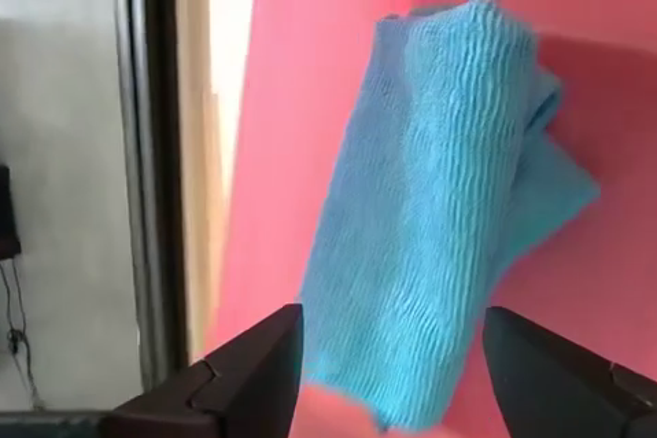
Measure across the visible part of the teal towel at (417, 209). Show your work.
Physical span ~ 7.0 cm
Opposite edges: (331, 184), (535, 244)
Span in the image = sqrt((535 - 331)**2 + (244 - 184)**2) = 213 px
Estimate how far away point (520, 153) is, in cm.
13.7
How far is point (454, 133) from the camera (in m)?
0.122
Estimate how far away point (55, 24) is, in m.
1.528
